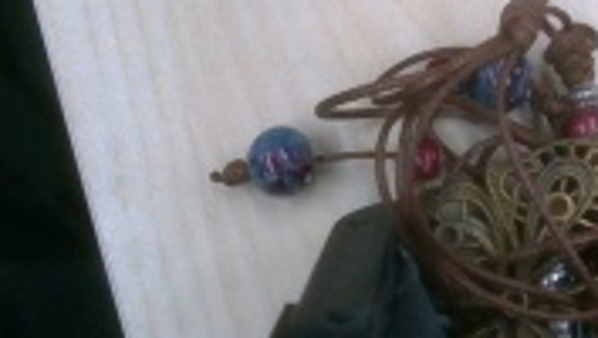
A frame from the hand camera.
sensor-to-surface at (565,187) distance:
0.084m.
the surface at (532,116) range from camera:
0.089m.
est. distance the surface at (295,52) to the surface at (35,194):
0.140m.
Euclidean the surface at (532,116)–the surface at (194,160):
0.054m.
